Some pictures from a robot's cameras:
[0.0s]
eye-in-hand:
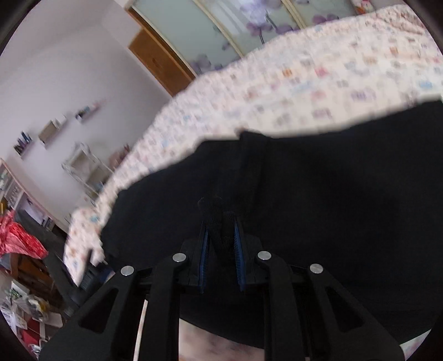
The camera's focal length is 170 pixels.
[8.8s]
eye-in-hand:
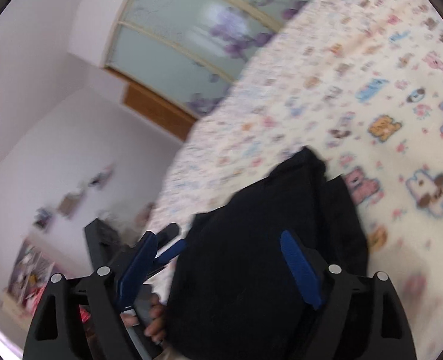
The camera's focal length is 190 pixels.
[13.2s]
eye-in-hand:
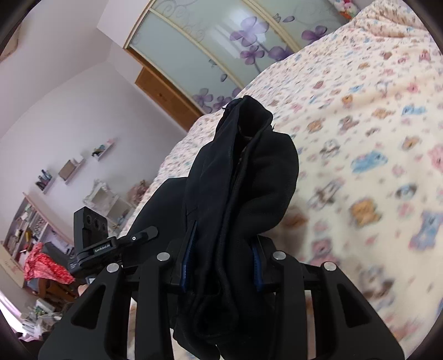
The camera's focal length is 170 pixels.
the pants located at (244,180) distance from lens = 10.2 centimetres
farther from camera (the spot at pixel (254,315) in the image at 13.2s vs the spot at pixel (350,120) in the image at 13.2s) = The spot at pixel (350,120) in the image at 13.2s
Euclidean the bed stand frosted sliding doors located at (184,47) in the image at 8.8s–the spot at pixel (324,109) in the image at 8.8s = 216.2 centimetres
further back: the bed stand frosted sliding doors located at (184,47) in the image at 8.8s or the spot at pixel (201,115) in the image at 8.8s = The spot at pixel (201,115) in the image at 8.8s
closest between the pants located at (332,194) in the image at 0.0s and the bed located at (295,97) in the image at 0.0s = The pants
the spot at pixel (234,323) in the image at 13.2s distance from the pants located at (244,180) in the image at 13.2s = 8.5 centimetres
